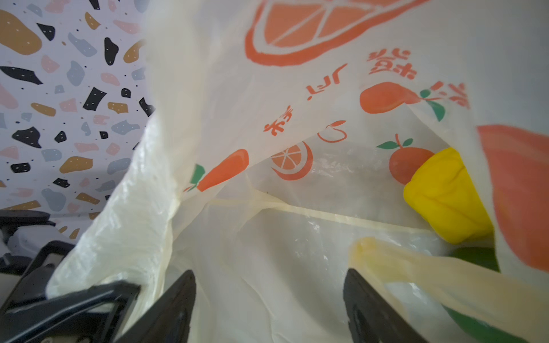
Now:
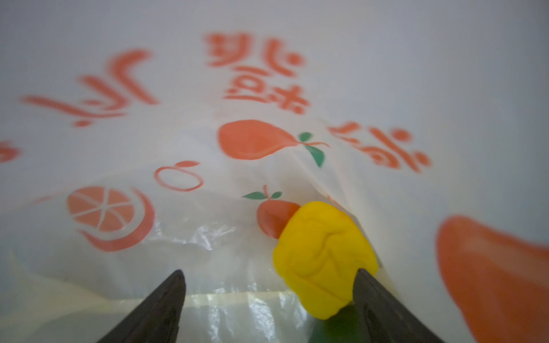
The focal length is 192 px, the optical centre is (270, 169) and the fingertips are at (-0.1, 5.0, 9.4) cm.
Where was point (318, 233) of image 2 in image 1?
[453, 167]
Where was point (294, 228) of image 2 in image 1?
[428, 167]
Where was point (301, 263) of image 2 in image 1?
[433, 188]
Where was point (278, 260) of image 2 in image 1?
[409, 192]
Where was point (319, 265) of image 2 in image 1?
[450, 189]
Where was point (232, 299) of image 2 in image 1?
[365, 224]
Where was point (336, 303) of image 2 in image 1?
[469, 225]
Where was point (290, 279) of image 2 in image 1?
[421, 202]
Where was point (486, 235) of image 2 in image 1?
out of view
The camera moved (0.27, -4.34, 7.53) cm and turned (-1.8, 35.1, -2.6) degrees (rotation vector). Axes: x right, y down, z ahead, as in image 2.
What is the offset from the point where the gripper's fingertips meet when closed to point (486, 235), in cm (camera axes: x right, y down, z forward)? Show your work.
Same point in image 1: out of view, so can't triangulate
Estimated depth ~ 18.3 cm
Right of the camera ~ 20.6 cm
Down from the camera ~ 5.9 cm
From the fingertips = (right, down, depth) - fingertips = (20.6, 5.9, 18.3) - (-0.1, 5.0, 9.4) = (20.7, 0.9, 8.9) cm
Would the fingertips close on that exact spot? no
